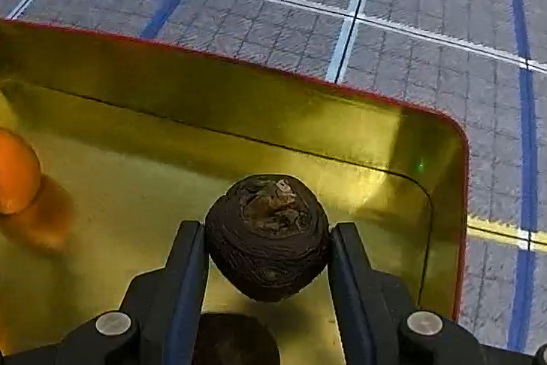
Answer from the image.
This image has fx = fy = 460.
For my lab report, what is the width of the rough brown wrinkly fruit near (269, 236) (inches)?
It's about 1.2 inches across.
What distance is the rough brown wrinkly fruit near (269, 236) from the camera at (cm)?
11.2 centimeters from the camera.
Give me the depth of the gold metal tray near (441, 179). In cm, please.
Roughly 16.4 centimeters.
